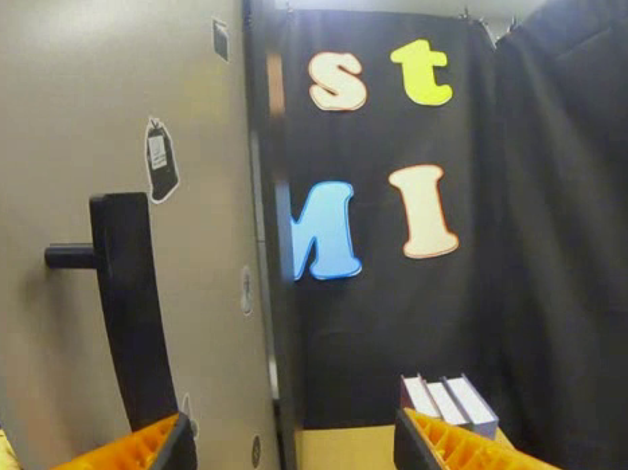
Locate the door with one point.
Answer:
[100,242]

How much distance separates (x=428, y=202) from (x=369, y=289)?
1.126 ft

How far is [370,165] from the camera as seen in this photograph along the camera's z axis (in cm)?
126.6

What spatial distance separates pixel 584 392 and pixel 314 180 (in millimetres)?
970

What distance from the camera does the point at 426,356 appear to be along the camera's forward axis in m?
1.207

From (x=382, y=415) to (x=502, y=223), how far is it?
29.64 inches

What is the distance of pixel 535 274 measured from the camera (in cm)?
109.5

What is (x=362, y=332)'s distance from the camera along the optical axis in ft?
3.958

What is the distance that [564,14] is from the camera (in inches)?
35.34

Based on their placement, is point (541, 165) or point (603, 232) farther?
point (541, 165)

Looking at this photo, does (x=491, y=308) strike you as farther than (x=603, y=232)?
Yes

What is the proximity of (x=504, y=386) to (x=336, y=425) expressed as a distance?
0.515 meters

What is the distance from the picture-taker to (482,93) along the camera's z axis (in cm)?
135.2

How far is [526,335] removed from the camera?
109.5 cm

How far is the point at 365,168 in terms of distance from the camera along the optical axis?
49.73 inches

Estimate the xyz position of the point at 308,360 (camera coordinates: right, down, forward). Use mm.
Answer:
(-14, 405, 1193)

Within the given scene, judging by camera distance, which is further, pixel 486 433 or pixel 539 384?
pixel 539 384

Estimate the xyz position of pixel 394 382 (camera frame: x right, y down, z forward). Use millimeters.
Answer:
(235, 487, 1195)
